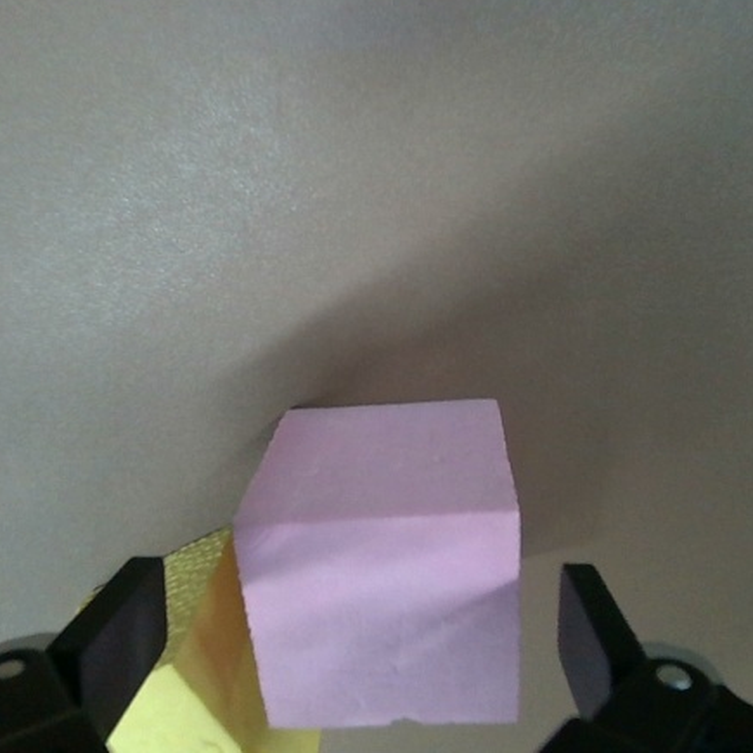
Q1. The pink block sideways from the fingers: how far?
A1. 0.2 in to the right.

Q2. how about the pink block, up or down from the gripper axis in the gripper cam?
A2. Up.

